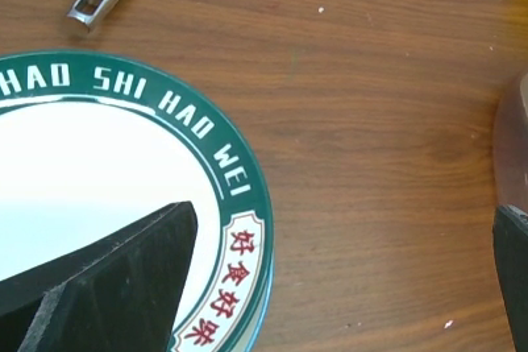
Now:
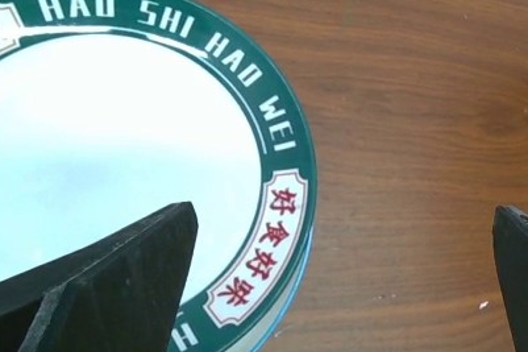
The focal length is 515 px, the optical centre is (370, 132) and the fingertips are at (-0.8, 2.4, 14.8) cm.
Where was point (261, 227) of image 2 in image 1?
[223, 268]
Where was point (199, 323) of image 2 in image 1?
out of view
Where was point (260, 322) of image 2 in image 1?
out of view
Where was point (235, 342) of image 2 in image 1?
out of view
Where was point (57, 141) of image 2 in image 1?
[20, 205]
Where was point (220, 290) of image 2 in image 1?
[187, 332]
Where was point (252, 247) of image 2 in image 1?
[215, 288]
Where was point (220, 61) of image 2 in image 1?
[173, 117]
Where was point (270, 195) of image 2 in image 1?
[230, 237]
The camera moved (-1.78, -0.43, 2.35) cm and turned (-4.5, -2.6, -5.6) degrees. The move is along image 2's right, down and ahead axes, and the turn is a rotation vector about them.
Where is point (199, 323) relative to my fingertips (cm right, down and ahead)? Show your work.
Same point in image 1: out of view, so can't triangulate
Estimated depth ≈ 24.1 cm
Right of the camera = (x − centre x) × depth / focal length = (199 − 370) × 24.1 / 515 = -8.0 cm
Down from the camera = (y − centre y) × depth / focal length = (323 − 132) × 24.1 / 515 = 8.9 cm
From the fingertips = (right, down, depth) − fingertips = (-8.0, 8.9, 24.1) − (-0.8, 2.4, 14.8) = (-7.2, 6.5, 9.3) cm
Would the fingertips close on that exact spot? no
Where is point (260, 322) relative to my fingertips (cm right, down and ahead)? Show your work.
Same point in image 1: out of view, so can't triangulate
Estimated depth ≈ 25.4 cm
Right of the camera = (x − centre x) × depth / focal length = (260 − 370) × 25.4 / 515 = -5.4 cm
Down from the camera = (y − centre y) × depth / focal length = (322 − 132) × 25.4 / 515 = 9.4 cm
From the fingertips = (right, down, depth) − fingertips = (-5.4, 9.4, 25.4) − (-0.8, 2.4, 14.8) = (-4.6, 7.0, 10.6) cm
Would the fingertips close on that exact spot? no
